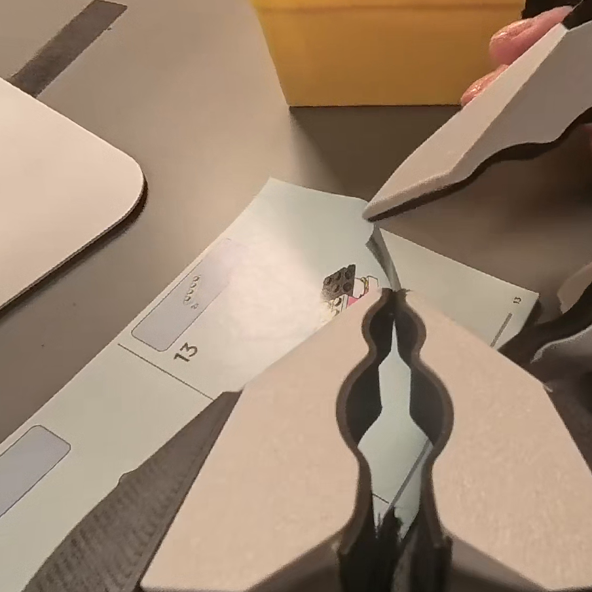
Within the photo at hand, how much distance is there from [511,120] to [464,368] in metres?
0.064

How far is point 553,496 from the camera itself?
0.067 metres

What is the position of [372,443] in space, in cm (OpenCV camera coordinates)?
(2.6, 4.8, 16.4)

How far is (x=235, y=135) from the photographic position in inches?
10.66

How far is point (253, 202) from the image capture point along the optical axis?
240 mm

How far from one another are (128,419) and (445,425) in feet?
0.409

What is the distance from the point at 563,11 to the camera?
0.150 m

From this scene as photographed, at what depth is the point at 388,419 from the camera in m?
0.168

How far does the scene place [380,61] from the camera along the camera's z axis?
9.62 inches

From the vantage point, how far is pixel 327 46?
243 mm

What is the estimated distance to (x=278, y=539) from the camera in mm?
69

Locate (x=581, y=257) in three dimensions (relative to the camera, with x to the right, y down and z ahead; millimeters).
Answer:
(115, -15, 193)
